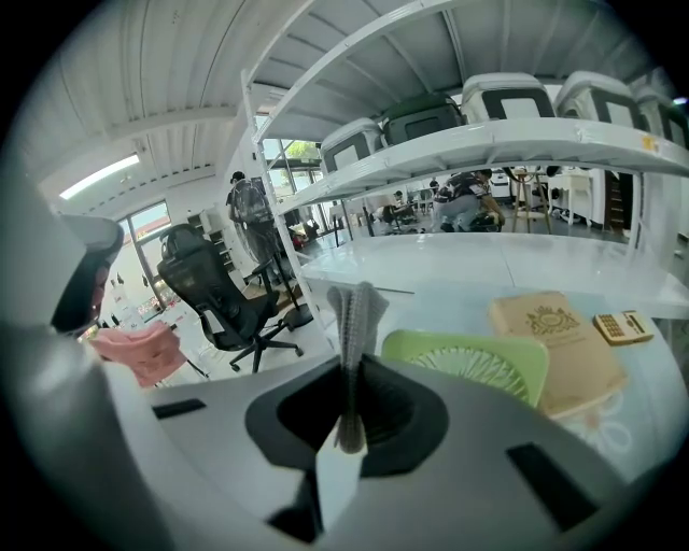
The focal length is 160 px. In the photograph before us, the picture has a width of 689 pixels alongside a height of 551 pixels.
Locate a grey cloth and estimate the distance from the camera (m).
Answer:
(353, 313), 0.097 m

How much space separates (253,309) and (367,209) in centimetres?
179.1

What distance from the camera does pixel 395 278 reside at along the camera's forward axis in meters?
0.540

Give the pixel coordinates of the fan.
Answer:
(473, 366)

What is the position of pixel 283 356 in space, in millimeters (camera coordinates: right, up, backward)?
(-552, -693, -1186)

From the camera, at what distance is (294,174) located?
14.129 feet

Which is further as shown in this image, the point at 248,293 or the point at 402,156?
the point at 248,293

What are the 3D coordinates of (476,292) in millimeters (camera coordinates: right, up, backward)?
(318, -49, -346)

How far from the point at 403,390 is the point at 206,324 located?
4.107 feet

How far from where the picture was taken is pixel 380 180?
0.856 metres

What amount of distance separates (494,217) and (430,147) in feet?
6.880

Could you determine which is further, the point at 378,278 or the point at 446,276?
the point at 378,278

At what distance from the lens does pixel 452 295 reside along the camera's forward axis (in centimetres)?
36.9

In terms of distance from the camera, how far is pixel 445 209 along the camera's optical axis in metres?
1.953

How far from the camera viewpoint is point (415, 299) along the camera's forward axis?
1.330ft

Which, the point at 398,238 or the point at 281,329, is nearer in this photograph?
the point at 398,238

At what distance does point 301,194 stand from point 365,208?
62.34 inches

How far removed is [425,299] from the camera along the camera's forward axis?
0.391 m

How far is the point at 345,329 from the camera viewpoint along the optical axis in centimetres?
9.6
